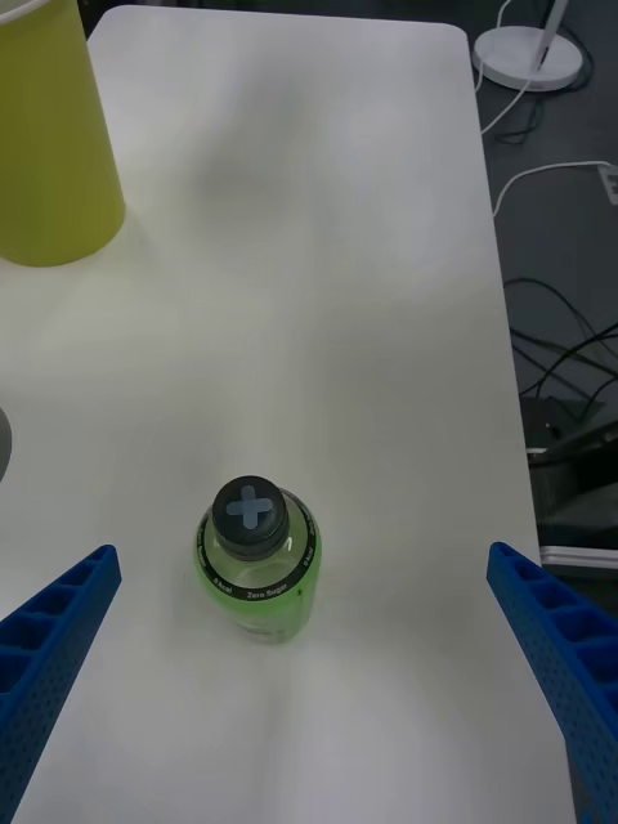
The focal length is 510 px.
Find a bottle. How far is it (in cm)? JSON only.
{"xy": [258, 560], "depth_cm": 21.1}
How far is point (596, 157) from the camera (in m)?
2.092
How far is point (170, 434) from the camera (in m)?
0.452
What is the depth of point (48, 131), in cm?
43.8
